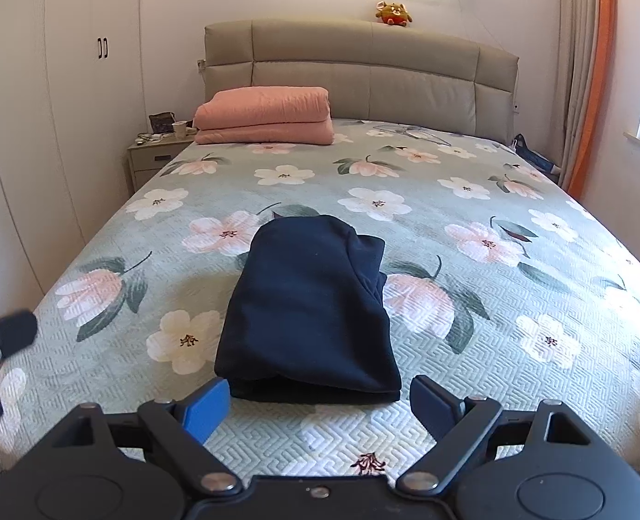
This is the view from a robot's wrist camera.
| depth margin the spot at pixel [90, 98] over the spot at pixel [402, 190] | 13.2 inches |
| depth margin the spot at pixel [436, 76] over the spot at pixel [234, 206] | 33.9 inches |
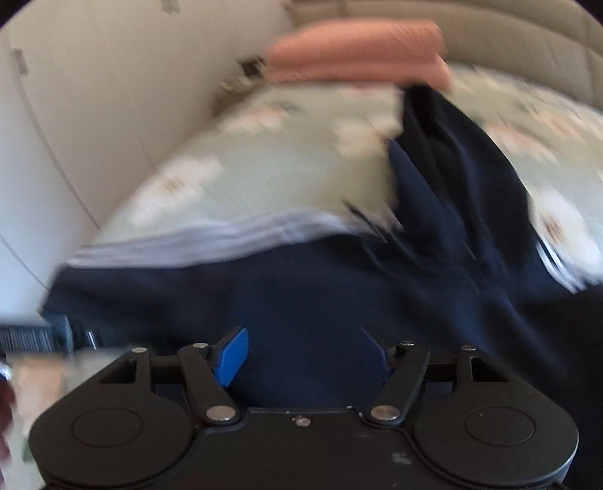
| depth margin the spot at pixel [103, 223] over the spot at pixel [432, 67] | 13.2 inches |
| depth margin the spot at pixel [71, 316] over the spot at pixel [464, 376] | 8.7 inches |
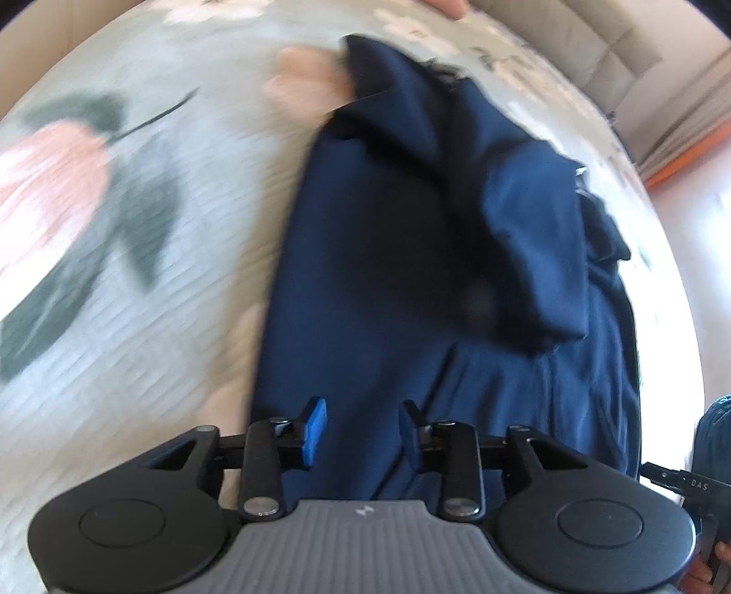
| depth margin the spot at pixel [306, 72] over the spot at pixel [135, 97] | 3.6 inches |
